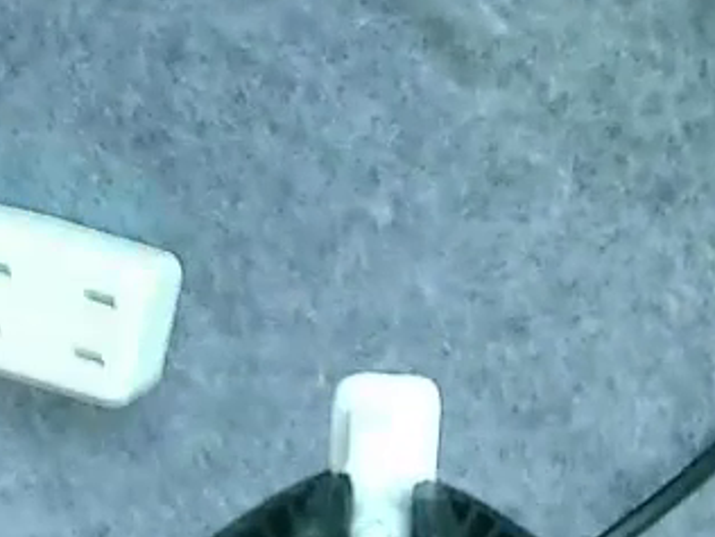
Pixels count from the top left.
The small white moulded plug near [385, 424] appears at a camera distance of 13.9 cm.
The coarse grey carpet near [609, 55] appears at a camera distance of 20.4 cm.
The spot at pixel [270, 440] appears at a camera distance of 22.7 cm.
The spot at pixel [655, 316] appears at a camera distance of 21.1 cm.
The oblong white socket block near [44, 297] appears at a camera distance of 20.8 cm.
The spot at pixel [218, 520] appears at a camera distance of 23.1 cm.
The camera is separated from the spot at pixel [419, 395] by 14.1 cm.
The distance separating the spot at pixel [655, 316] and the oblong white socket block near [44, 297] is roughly 12.4 cm.
